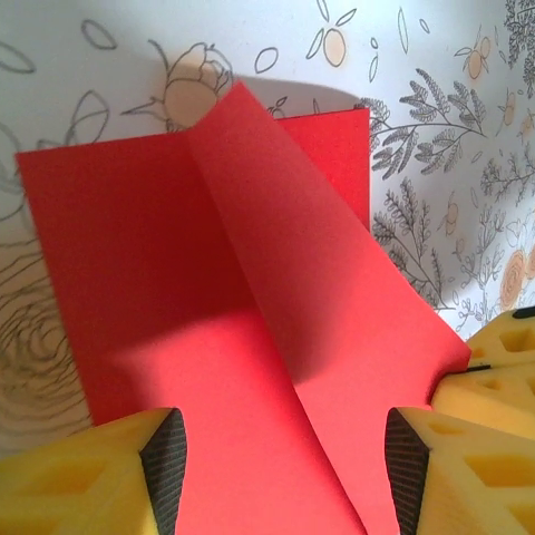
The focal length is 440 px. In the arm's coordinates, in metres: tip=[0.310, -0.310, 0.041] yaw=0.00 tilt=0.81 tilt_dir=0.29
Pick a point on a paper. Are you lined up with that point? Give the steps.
Paper: pixel (165, 326)
Going straight down, the gripper lands at: (221, 391)
Gap right in the picture ≈ -0.014 m
Gap up in the picture ≈ 0.021 m
Picture right, in the arm's axes = (cos(yaw), sin(yaw)) = (cos(0.00), sin(0.00)) = (1.000, 0.000)
Picture up, in the arm's axes = (-sin(yaw), cos(yaw)) = (0.000, 1.000)
Move = gap right * picture right + gap up * picture up = -0.014 * (1.000, 0.000) + 0.021 * (0.000, 1.000) = (-0.014, 0.021) m
New position = tip + move = (0.310, -0.310) + (-0.014, 0.021) = (0.296, -0.289) m
Distance to move = sqrt((-0.014)^2 + 0.021^2) = 0.025 m
Lined up (within 0.02 m)? 0.025 >= 0.02, so no
